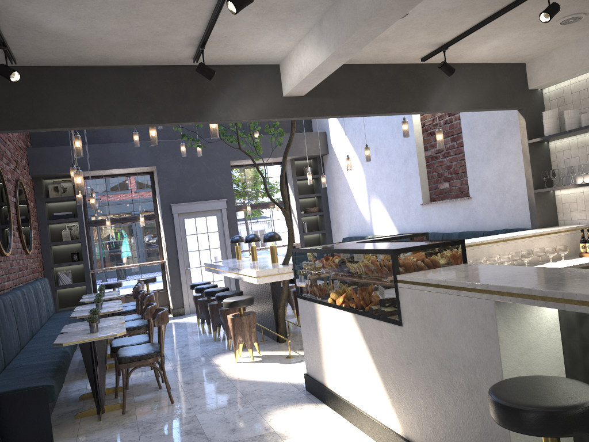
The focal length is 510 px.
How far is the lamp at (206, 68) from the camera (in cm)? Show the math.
Edge pixels: (201, 51), (214, 75)
Real span ≈ 21.2 cm
Apparent span = √((214 − 201)² + (75 − 51)²) = 27 px
Depth = focal length × real span / apparent span = 510 × 21.2 / 27 = 400.4 cm
